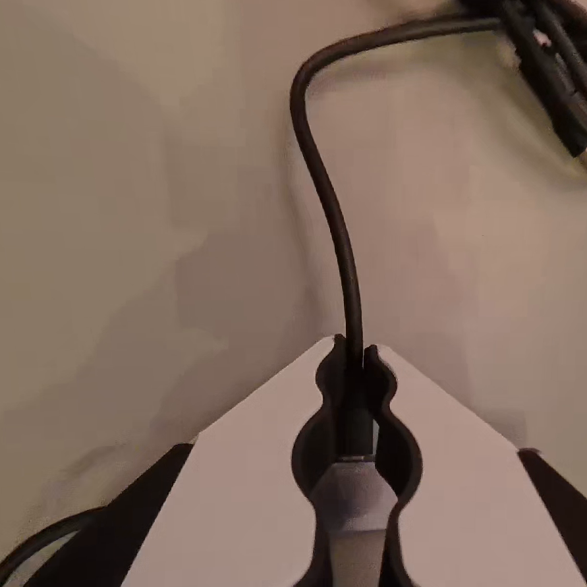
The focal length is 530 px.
Could you estimate how far the point at (159, 18) is from the camera? ~0.194 m
Could you estimate how far the point at (147, 195) is from the camera? ~0.178 m
Could you estimate how far the point at (172, 514) is from the camera? ~0.078 m
Could you estimate how far the point at (207, 52) is from the camera? ~0.191 m
Could you estimate how far the point at (70, 348) is from the camera? ~0.165 m
Could you estimate how far the point at (161, 279) is from the camera? ~0.171 m
